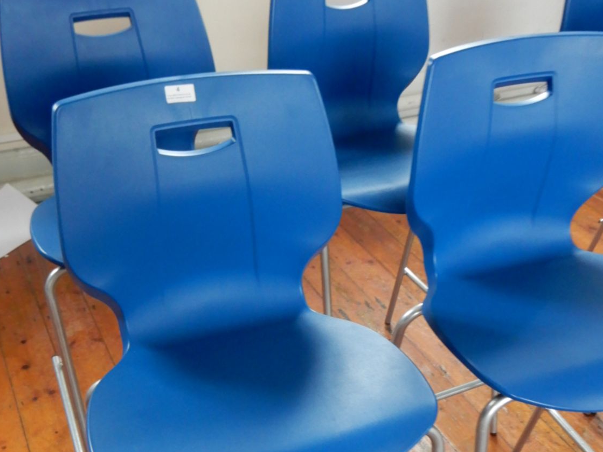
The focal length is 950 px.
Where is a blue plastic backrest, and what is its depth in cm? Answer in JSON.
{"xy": [196, 200], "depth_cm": 120.5}
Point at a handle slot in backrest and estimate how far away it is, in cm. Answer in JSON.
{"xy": [194, 137], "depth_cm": 172.4}
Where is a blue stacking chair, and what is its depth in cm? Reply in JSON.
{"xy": [229, 342], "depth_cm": 125.8}
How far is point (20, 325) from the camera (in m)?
2.141
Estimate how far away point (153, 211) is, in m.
1.187
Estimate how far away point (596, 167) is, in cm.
136.0
